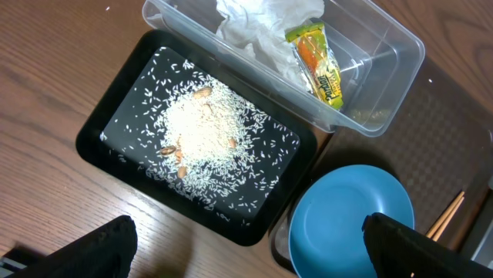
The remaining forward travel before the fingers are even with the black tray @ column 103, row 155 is 222 mm.
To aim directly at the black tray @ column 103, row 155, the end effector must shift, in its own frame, down.
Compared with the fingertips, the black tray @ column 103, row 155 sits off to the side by 197 mm to the left.
